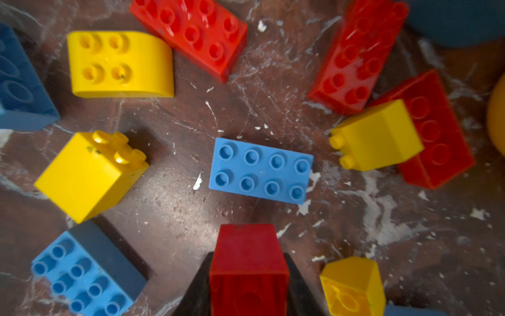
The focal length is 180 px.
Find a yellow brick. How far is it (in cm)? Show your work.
Position in the image: (352, 287)
Endpoints: (325, 296), (381, 282)
Span in pixels = √((381 - 325)² + (296 - 282)²) = 58 px
Real span ≈ 4.1 cm
Depth = focal length × real span / span in pixels = 180 × 4.1 / 58 = 12.7 cm
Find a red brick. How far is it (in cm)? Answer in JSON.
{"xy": [248, 276], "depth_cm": 7.1}
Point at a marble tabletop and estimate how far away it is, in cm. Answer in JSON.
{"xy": [169, 197], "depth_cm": 13.4}
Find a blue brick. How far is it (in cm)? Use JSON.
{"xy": [261, 170], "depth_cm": 11.4}
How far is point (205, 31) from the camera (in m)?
0.109
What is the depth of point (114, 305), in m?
0.119
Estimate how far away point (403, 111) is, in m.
0.102
